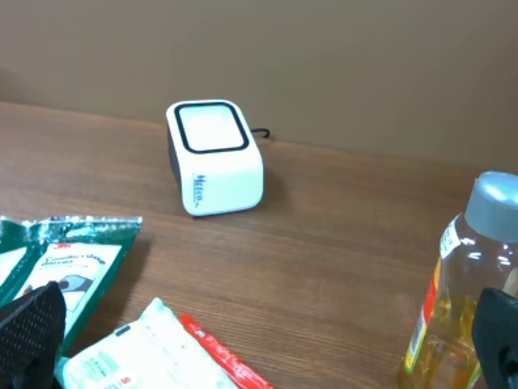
Looking down from my wrist, is the bottle located at (484, 258) off to my left?
a. No b. Yes
Answer:
a
Looking at the fingertips, which is closer: the white barcode scanner located at (213, 148) or the long green packet located at (68, 250)?
a. the long green packet b. the white barcode scanner
Answer:
a
Along the gripper's pointing direction, would the bottle located at (484, 258) lie beyond a 3 in advance?
a. No b. Yes
Answer:
b
